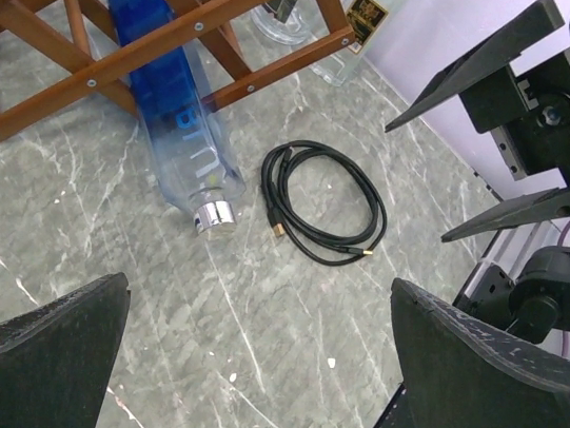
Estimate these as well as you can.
Q: Would you say the silver cap at column 214, row 214 is less than 12 centimetres from the gripper's fingertips?
A: No.
